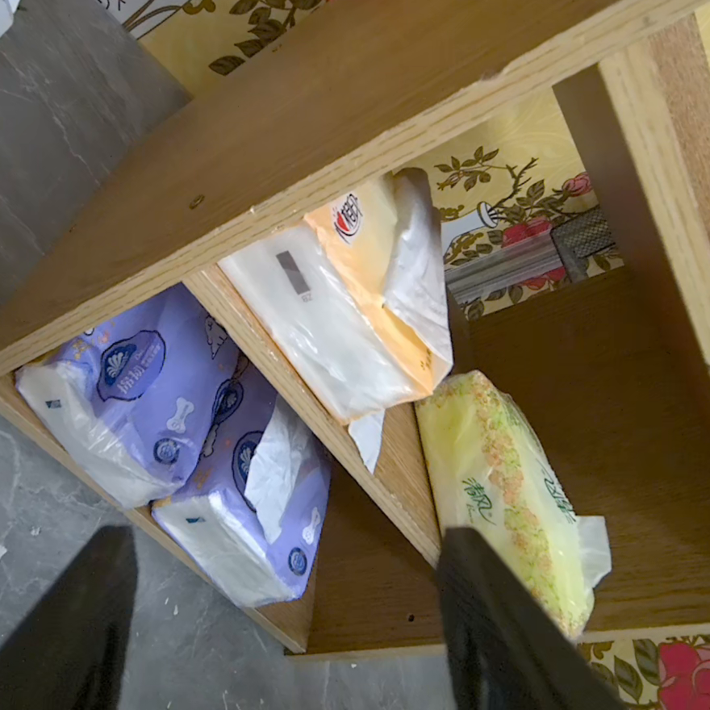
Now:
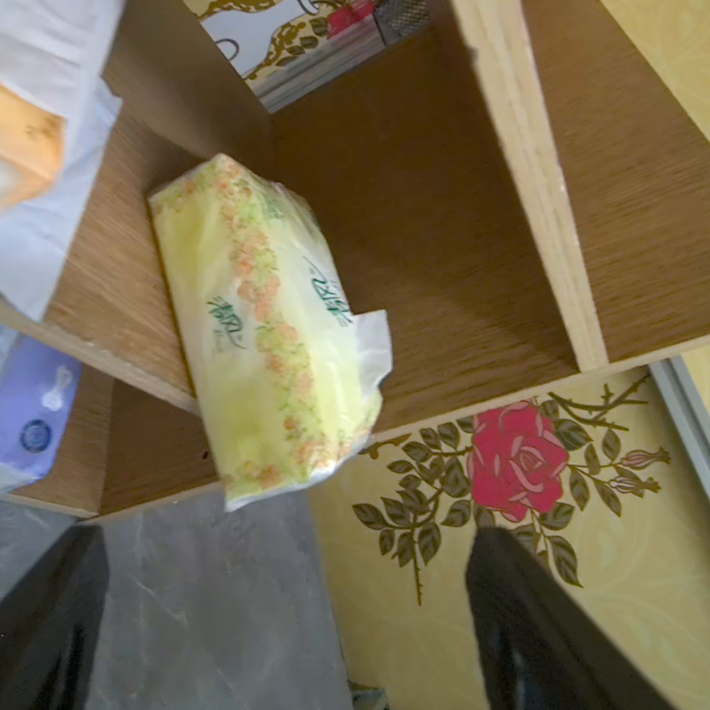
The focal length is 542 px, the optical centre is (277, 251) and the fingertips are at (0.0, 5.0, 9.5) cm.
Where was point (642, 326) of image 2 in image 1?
out of view
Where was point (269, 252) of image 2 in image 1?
[514, 451]
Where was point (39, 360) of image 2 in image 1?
[306, 500]
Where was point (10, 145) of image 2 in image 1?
[415, 372]
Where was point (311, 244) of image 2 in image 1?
[537, 448]
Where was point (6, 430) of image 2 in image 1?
[282, 550]
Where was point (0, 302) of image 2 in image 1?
[357, 458]
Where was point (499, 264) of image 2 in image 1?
[702, 496]
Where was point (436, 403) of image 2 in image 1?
[644, 615]
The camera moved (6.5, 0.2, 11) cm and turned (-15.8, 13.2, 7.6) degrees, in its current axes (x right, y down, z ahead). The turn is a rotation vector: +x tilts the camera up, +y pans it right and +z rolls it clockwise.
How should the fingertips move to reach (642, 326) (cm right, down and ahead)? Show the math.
Match in image 1: out of view, so can't triangulate
Estimated depth: about 23.2 cm
Right of the camera: about 15.6 cm
Down from the camera: about 3.0 cm
From the fingertips = (right, down, depth) - fingertips = (15.6, 3.0, 23.2) - (0.0, 5.0, 9.5) = (15.6, -2.0, 13.7) cm
Between the fingers? no
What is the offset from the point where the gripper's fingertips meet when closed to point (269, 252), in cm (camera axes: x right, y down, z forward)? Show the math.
Match in image 1: (514, 451)
Lens distortion: small
Without the rotation = (514, 451) rotated by (15.8, -13.2, -7.6) degrees = (380, 264)
Shift in x = 380 - 269 = 111 px
Pixels from centre = 380 - 277 = 103 px
Depth = (focal length * move right - pixels from centre * move ahead) / shift = (542 * 6.5 - 103 * 11) / 111 = (3523 - 1133) / 111 = 2390 / 111 = 21.5 cm
Right of the camera = (x - centre x) * depth / focal length = (269 - 277) * 21.5 / 542 = -0.3 cm
Down from the camera = (y - centre y) * depth / focal length = (252 - 251) * 21.5 / 542 = 0.0 cm
From the fingertips = (right, down, depth) - fingertips = (-0.3, 0.0, 21.5) - (0.0, 5.0, 9.5) = (-0.3, -5.0, 12.0) cm
Between the fingers? no
